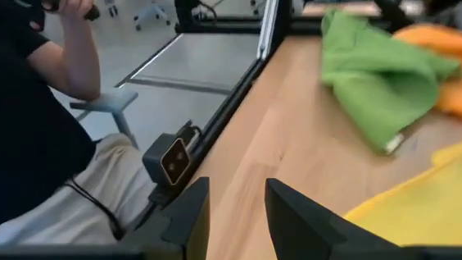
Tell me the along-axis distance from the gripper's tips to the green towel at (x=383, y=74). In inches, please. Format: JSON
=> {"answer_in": 11.1}
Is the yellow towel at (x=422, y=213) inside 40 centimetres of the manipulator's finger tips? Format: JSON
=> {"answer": true}
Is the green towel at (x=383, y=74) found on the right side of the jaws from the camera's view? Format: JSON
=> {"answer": true}
